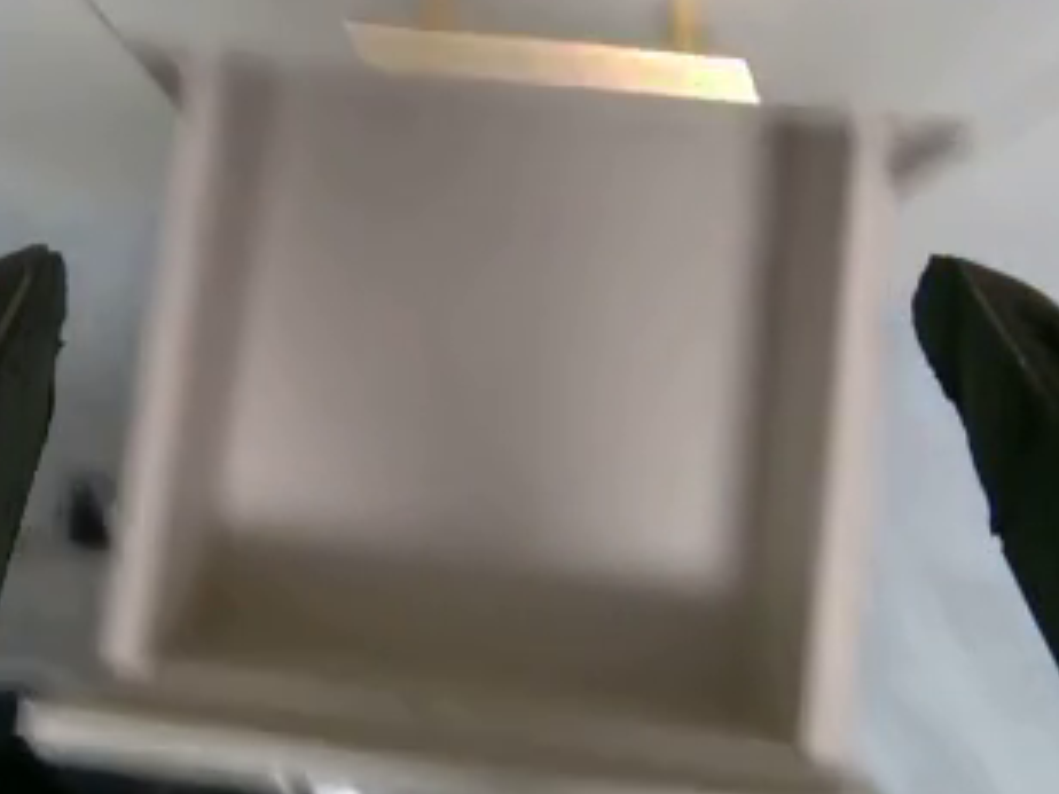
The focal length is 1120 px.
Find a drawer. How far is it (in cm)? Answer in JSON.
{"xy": [500, 476], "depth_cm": 66.2}
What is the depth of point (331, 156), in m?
0.680
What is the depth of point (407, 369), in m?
0.667
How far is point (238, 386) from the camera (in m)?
0.672
